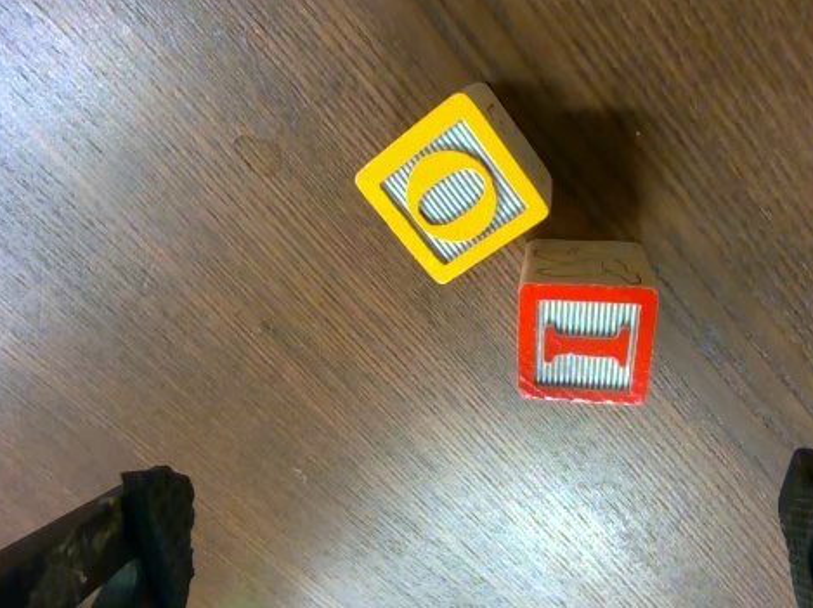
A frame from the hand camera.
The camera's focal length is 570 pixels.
> fingers -> the yellow block at (486, 149): lateral, vertical, depth in centimetres? Use a full sentence.
Using the gripper's own axes, the move from the fingertips to the yellow block at (486, 149) is 0.4 cm right, 4.9 cm up and 4.3 cm forward.
